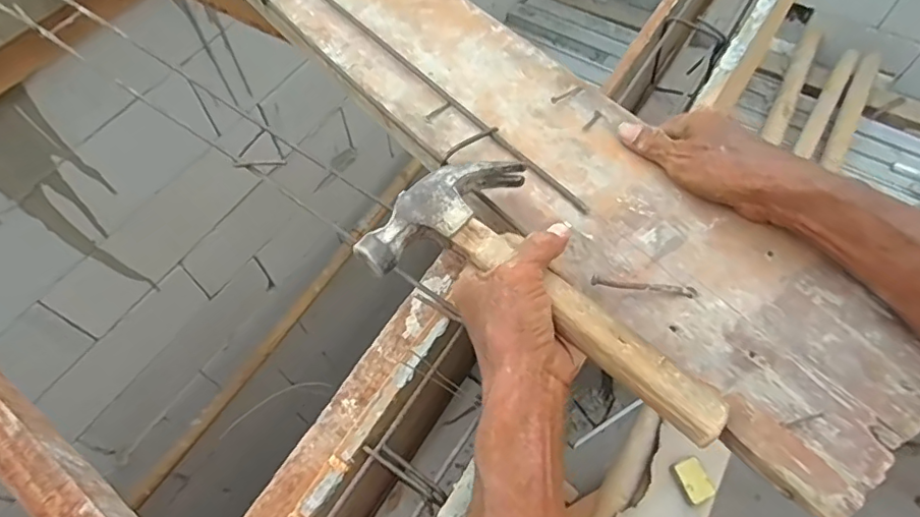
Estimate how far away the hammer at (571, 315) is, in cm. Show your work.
Edges: (366, 234), (726, 424)
Actual size across the view: about 26.4 cm
Size in pixels = sqrt((726 - 366)^2 + (424 - 234)^2) = 407 px
Focal length: about 570 px
Distance = focal length * actual size / size in pixels = 570 * 26.4 / 407 = 37.0 cm
